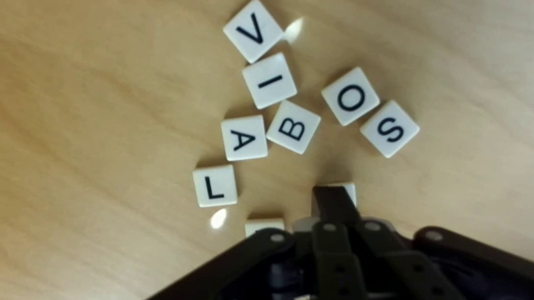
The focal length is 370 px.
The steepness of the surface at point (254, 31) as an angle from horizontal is 1 degree.
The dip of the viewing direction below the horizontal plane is 75 degrees.
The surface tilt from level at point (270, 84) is 1 degree.
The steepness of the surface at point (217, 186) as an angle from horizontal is 1 degree.
